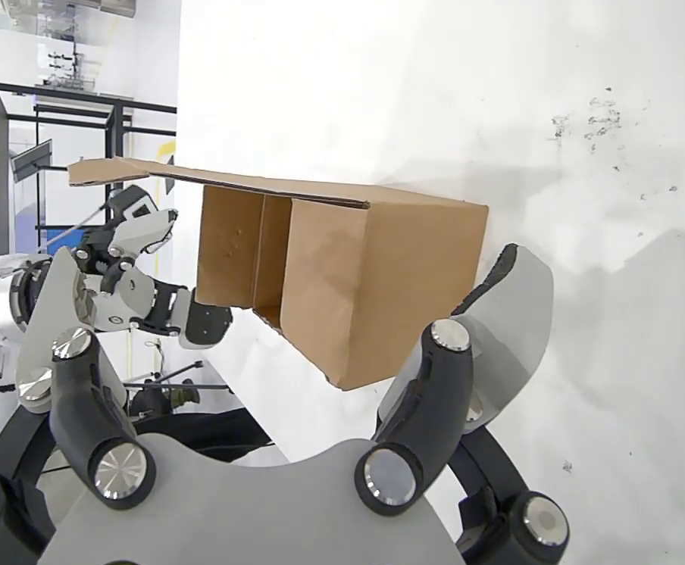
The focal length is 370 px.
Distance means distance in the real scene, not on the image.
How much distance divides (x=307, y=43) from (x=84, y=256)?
0.238 metres

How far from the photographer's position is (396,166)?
0.223 meters

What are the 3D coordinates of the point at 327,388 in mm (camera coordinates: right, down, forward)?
(-16, 82, 297)

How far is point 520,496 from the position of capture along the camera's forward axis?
3.26 inches

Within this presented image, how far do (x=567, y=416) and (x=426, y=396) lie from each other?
0.408 ft

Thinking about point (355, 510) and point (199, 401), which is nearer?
point (355, 510)

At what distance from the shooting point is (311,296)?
15.9 centimetres

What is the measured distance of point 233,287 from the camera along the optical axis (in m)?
0.217

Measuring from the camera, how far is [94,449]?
61mm

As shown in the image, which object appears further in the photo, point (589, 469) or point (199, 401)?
point (199, 401)

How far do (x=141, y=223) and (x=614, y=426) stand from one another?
252 mm

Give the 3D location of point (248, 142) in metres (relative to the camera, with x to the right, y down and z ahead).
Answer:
(-0.102, -0.145, 0.359)

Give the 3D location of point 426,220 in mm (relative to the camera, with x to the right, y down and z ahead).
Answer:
(32, -25, 155)

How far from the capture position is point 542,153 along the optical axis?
0.532 ft

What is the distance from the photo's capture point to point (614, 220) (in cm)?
14.8

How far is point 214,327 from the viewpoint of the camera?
0.966ft

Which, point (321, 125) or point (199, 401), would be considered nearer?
point (321, 125)

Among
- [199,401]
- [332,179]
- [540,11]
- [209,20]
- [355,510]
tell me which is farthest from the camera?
[199,401]

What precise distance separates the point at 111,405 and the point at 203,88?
1.632 feet

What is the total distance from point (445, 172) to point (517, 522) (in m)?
0.160

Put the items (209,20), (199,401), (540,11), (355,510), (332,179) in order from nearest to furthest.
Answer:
(355,510) < (540,11) < (332,179) < (209,20) < (199,401)

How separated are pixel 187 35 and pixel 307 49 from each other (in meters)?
0.351

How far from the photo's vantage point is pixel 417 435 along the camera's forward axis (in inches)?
2.82
